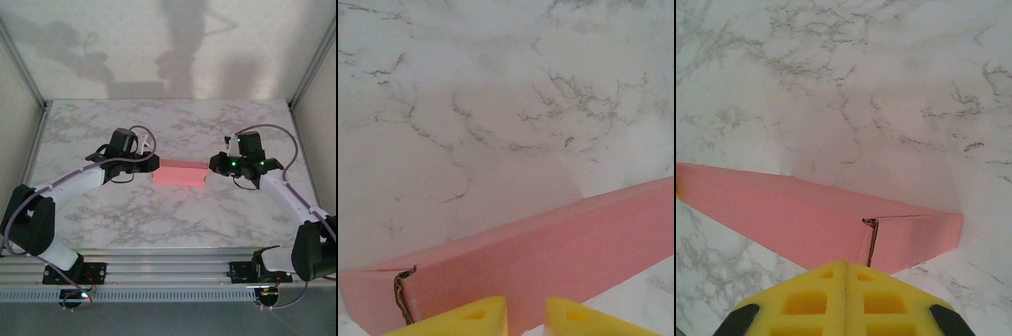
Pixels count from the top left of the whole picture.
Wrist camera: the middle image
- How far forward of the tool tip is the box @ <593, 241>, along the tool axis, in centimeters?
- 3.0 centimeters
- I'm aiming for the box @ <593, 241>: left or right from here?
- right
